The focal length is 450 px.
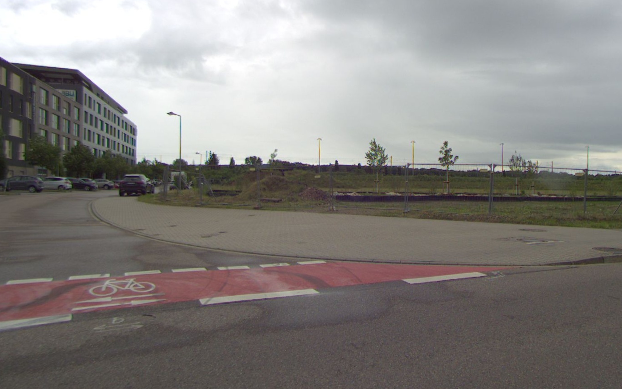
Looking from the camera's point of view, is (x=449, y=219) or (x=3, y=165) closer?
(x=449, y=219)

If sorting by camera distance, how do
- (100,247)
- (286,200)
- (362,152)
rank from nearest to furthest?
(100,247), (286,200), (362,152)

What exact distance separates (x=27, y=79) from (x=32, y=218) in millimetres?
65636

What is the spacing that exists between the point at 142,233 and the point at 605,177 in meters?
60.8

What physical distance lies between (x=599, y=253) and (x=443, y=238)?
120 inches

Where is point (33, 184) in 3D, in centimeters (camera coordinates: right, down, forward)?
(-2462, -91, 4129)

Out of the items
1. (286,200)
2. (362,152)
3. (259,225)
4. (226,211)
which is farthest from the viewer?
(362,152)

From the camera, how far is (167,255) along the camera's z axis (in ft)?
26.5

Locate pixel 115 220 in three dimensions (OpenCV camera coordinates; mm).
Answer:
(-6610, 847, 15595)

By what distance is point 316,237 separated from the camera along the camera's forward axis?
10448 mm

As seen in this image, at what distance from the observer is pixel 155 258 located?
7725 millimetres

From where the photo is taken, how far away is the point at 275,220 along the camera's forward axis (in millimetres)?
14298

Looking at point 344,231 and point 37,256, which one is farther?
point 344,231

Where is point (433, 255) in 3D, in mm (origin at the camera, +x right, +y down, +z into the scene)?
(2256, 1072, 8076)

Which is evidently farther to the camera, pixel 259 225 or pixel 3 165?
pixel 3 165

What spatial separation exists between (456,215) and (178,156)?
33.2 metres

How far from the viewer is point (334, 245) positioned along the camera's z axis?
361 inches

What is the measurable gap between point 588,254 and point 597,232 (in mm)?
3511

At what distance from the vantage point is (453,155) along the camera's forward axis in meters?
47.2

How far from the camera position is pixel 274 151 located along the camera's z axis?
2223 inches

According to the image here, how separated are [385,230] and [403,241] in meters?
1.91

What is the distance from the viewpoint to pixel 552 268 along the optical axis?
7046 mm

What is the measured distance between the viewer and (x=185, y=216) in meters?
16.7
